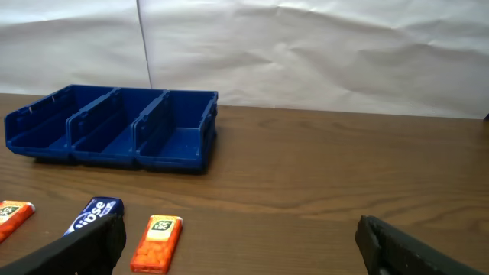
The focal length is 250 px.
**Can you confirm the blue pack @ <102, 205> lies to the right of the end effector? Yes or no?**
no

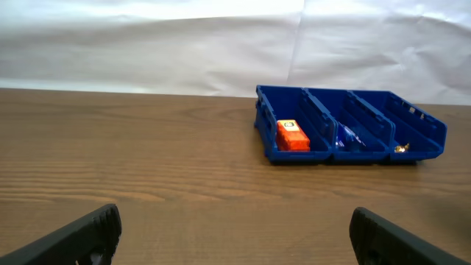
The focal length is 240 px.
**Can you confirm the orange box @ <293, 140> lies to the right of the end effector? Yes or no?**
yes

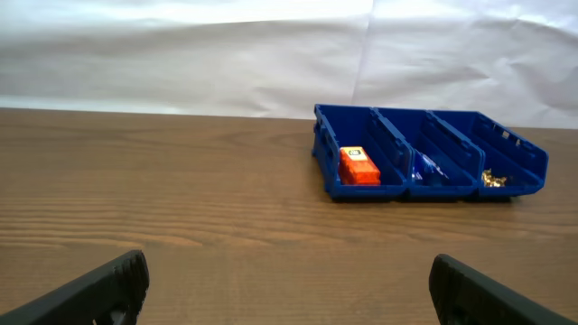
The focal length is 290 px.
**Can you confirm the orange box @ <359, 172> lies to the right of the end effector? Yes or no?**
yes

